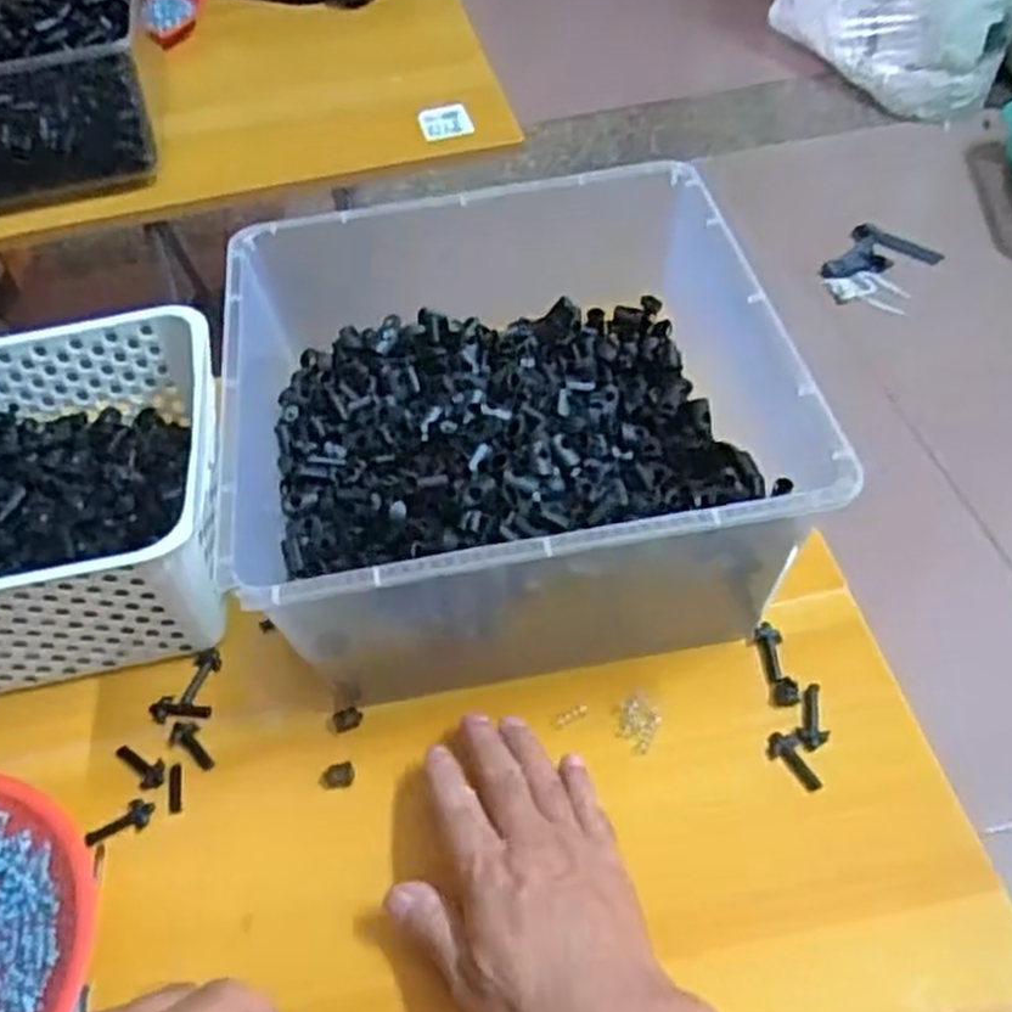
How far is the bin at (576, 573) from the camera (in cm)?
58.4
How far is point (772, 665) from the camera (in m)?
0.537
